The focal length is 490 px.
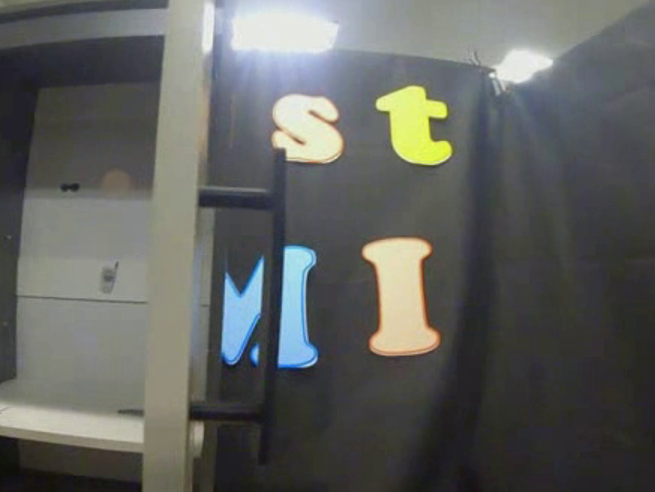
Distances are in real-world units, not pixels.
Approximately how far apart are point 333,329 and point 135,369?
47.4 centimetres

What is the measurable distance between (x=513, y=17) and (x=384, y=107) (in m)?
1.176

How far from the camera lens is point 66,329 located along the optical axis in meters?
0.692

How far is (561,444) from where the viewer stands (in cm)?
80.5

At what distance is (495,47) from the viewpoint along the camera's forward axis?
5.934 ft

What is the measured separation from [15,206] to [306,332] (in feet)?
2.182

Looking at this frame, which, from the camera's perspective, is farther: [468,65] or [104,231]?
[468,65]

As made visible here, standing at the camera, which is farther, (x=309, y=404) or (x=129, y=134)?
(x=309, y=404)

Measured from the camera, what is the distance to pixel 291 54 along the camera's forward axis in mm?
1250

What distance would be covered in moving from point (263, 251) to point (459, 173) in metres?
0.560

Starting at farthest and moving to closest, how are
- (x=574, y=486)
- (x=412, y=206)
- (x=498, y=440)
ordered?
1. (x=412, y=206)
2. (x=498, y=440)
3. (x=574, y=486)

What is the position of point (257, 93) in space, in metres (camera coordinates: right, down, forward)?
(-0.161, -0.452, 1.192)

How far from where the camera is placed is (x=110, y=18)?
612mm

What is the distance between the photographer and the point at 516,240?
3.578 feet

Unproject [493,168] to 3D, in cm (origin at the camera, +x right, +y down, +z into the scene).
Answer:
(44.6, -23.4, 120.5)

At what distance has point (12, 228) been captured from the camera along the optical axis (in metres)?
0.689

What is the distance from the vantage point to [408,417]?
3.337 ft

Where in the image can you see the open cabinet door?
(170, 356)
